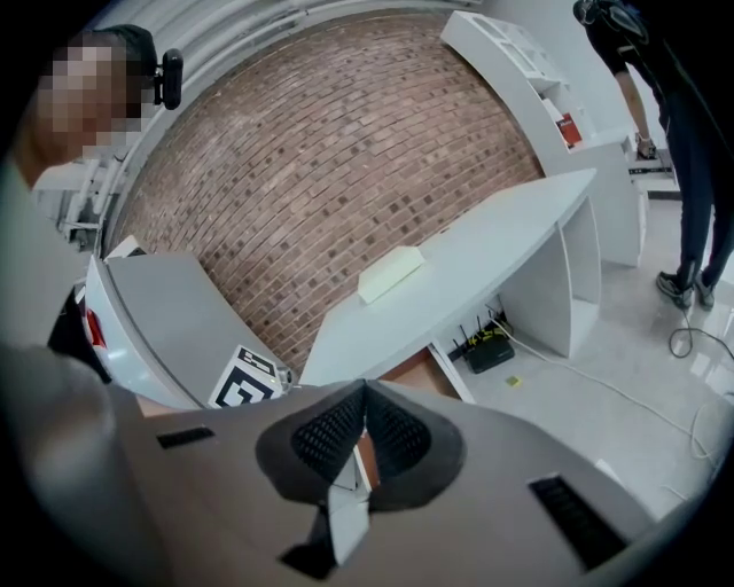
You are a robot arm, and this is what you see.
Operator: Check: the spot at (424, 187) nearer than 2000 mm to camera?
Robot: yes
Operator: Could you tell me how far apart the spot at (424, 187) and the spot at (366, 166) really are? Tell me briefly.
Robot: They're about 310 mm apart.
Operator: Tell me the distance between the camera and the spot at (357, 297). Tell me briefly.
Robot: Close to 758 mm.
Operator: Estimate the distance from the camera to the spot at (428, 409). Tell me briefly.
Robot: It's roughly 66 mm from the lens.
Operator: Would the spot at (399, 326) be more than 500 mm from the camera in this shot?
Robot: no
